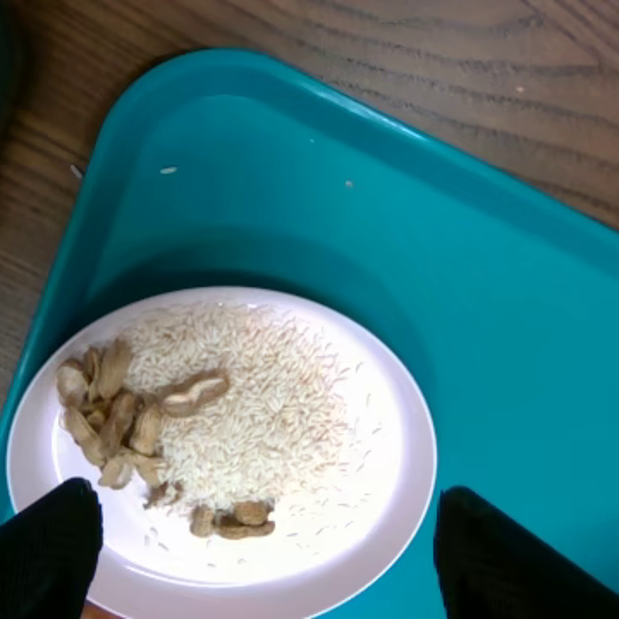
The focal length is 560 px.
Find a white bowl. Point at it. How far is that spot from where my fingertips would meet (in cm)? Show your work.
Where the fingertips would meet: at (264, 508), depth ≈ 9.5 cm
White bowl: at (167, 576), depth ≈ 28.1 cm
Ahead = object depth − fingertip depth = 28.1 − 9.5 = 18.6 cm
Right of the fingertips ≈ -5.1 cm
Down from the fingertips ≈ 10.1 cm
Straight-line distance = √(ahead² + right² + down²) = √(18.6² + (-5.1)² + 10.1²) = 21.8 cm
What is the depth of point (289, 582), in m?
0.283
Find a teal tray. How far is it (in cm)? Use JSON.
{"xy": [609, 375], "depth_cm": 25.9}
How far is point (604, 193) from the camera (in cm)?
22.9
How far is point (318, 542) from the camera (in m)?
0.277
